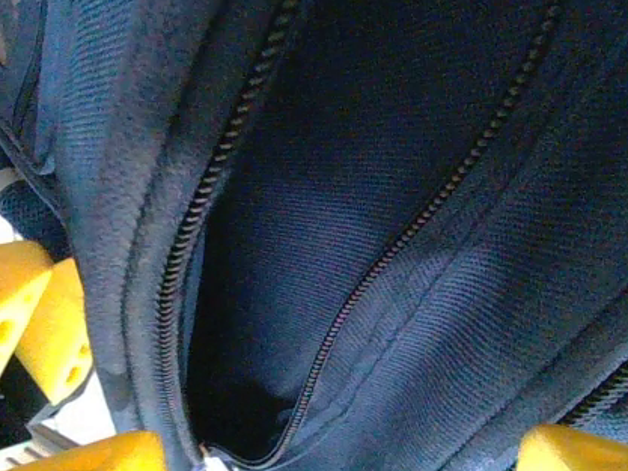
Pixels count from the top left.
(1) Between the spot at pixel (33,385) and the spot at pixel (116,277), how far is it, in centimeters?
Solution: Approximately 17.3 cm.
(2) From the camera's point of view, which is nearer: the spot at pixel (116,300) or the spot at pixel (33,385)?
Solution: The spot at pixel (116,300).
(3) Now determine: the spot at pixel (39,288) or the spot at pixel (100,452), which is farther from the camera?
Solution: The spot at pixel (39,288).
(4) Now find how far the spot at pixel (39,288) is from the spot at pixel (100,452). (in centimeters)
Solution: Approximately 14.8 cm.
